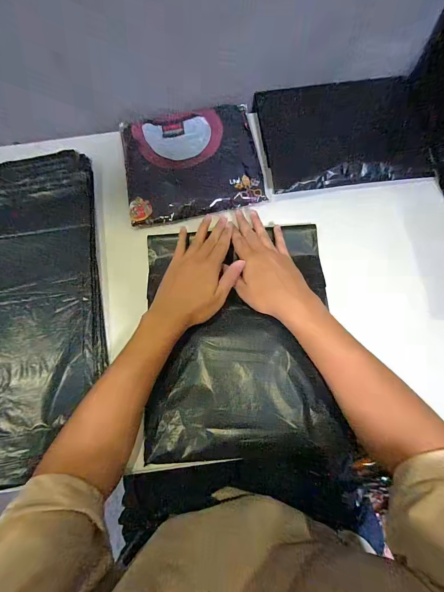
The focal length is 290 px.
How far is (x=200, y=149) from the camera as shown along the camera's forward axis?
20.75 inches

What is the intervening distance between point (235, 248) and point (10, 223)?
383mm

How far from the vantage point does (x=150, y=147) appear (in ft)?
1.725

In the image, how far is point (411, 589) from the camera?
0.830 feet

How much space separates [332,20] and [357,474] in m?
0.731

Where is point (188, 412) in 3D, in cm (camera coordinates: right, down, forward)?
(-4.6, 16.0, 39.2)

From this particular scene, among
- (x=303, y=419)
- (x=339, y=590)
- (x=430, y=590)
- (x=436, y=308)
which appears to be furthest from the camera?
(x=436, y=308)

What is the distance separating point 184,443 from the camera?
1.246ft

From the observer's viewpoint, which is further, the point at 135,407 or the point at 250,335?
the point at 250,335

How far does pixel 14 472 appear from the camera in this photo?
37.7 cm

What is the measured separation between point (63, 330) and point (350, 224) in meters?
0.567

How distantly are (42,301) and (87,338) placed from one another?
0.325 feet

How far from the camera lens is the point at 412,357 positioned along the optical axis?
47.9cm

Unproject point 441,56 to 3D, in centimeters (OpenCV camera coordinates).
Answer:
(34.8, -38.0, 45.3)

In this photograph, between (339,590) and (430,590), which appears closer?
(430,590)

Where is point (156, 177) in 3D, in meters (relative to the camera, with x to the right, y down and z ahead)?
(-0.119, -0.213, 0.515)

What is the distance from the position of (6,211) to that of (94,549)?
1.687ft

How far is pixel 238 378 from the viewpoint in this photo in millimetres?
400

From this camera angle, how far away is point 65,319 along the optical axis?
43.6 centimetres

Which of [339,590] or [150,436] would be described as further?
[150,436]

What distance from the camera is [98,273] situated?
465 mm

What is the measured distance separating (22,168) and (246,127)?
1.347ft

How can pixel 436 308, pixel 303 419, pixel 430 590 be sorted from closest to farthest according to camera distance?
pixel 430 590 < pixel 303 419 < pixel 436 308
